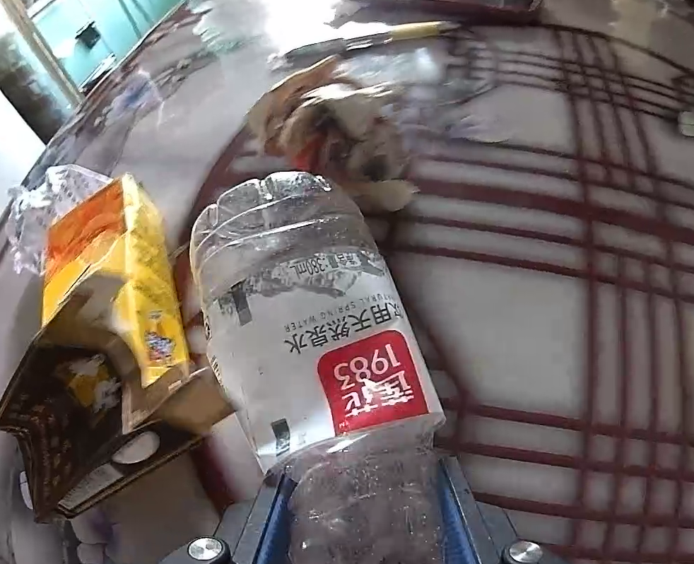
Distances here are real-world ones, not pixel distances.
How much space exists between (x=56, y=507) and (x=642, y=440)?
0.207m

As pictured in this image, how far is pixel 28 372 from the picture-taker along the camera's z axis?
104 mm

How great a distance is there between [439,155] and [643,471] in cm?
17.3

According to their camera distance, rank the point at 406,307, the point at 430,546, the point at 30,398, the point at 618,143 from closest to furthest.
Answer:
1. the point at 430,546
2. the point at 30,398
3. the point at 406,307
4. the point at 618,143

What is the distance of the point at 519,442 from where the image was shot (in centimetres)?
13.7

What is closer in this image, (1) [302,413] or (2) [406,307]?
(1) [302,413]

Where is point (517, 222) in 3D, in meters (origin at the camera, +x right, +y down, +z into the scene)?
(0.076, -0.029, 0.186)

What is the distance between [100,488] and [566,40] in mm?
387

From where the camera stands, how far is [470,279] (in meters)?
0.175

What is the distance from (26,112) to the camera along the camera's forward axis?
4.749 ft

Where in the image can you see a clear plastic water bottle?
[317,331]

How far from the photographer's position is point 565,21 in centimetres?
28.9

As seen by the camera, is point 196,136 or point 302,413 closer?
point 302,413

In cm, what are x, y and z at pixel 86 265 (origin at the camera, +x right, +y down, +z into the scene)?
(-11.7, -1.2, 17.2)

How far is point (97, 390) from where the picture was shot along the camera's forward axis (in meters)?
0.111

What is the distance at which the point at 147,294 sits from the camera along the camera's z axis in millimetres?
162

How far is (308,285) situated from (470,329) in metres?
0.077

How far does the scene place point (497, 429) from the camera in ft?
0.464
